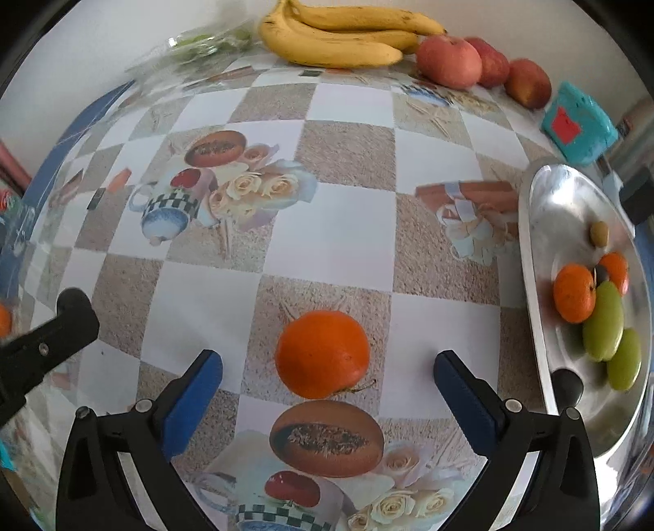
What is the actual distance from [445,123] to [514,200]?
0.280 feet

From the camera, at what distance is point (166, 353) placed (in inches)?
4.45

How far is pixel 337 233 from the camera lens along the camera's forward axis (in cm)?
13.2

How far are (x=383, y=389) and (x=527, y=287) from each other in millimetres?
83

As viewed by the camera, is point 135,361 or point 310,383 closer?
point 310,383

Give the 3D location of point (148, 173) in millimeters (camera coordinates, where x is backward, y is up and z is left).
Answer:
(-155, 89, 147)

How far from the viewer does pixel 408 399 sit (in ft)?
0.345

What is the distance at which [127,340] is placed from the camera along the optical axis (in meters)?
0.115

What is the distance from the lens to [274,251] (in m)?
0.130

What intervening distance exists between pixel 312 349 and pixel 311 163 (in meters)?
0.117

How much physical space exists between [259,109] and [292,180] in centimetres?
9.3

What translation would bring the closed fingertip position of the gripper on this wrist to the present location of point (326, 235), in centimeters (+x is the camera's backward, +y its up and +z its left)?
(-0.3, 6.0, 0.1)

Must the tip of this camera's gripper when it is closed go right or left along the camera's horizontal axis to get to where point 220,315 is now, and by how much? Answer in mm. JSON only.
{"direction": "left", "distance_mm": 55}

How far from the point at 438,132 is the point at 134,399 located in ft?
0.916

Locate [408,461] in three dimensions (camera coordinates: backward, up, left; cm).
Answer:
(-9.4, -8.8, -4.0)

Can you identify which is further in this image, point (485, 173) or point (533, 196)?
point (485, 173)

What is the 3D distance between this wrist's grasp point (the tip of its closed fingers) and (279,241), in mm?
63

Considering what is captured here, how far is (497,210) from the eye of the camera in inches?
5.35

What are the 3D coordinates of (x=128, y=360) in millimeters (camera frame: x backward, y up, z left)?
(-111, -48, 119)

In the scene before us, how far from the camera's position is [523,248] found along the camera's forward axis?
93 mm

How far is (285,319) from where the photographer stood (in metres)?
0.119

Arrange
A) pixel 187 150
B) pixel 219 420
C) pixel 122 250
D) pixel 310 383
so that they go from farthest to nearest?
pixel 187 150
pixel 122 250
pixel 219 420
pixel 310 383

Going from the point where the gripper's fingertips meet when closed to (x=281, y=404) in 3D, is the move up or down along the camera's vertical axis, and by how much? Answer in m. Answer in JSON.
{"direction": "down", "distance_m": 0.021}

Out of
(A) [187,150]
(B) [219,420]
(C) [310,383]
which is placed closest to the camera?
(C) [310,383]

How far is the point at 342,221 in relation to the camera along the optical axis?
134mm

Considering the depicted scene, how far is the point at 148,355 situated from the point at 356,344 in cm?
11.6
